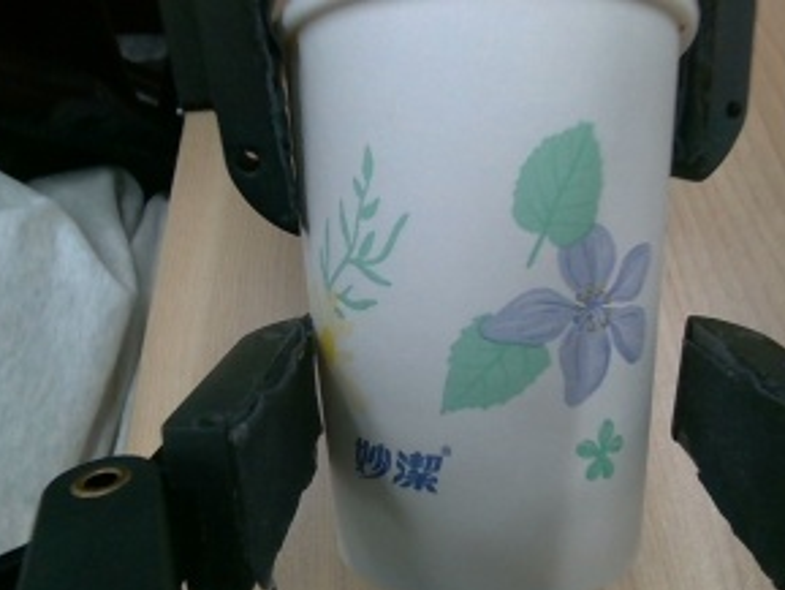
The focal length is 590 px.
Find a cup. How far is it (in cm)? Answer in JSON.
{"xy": [484, 110], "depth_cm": 6.0}
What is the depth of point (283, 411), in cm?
7.4
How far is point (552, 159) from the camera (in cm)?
6.2
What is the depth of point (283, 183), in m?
0.092
